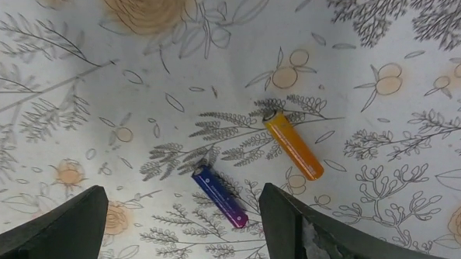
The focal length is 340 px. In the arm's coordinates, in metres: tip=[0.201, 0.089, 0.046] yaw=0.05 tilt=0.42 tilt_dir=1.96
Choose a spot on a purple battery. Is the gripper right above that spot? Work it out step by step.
Purple battery: pixel (202, 177)
Spot straight below the gripper: (194, 150)
Offset right in the picture ≈ 0.005 m
Offset up in the picture ≈ -0.013 m
Picture right, in the arm's axes = (cos(yaw), sin(yaw)) = (cos(0.05), sin(0.05)) = (0.999, 0.050)
Picture up, in the arm's axes = (-sin(yaw), cos(yaw)) = (-0.050, 0.999)
Move = offset right · picture right + offset up · picture up = 0.005 · (0.999, 0.050) + (-0.013) · (-0.050, 0.999) = (0.006, -0.013) m
Target = tip + move = (0.201, 0.089) + (0.006, -0.013) = (0.207, 0.076) m
Length of the move = √(0.006² + (-0.013)²) = 0.014 m
Lined up (within 0.02 m)? 0.014 < 0.02, so yes
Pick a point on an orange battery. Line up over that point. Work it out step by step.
Orange battery: pixel (281, 128)
Spot straight below the gripper: (194, 150)
Offset right in the picture ≈ 0.044 m
Offset up in the picture ≈ 0.020 m
Picture right, in the arm's axes = (cos(yaw), sin(yaw)) = (cos(0.05), sin(0.05)) = (0.999, 0.050)
Picture up, in the arm's axes = (-sin(yaw), cos(yaw)) = (-0.050, 0.999)
Move = offset right · picture right + offset up · picture up = 0.044 · (0.999, 0.050) + 0.020 · (-0.050, 0.999) = (0.043, 0.022) m
Target = tip + move = (0.201, 0.089) + (0.043, 0.022) = (0.244, 0.111) m
Length of the move = √(0.043² + 0.022²) = 0.048 m
Lined up before moving (within 0.02 m)? 0.048 ≥ 0.02, so no
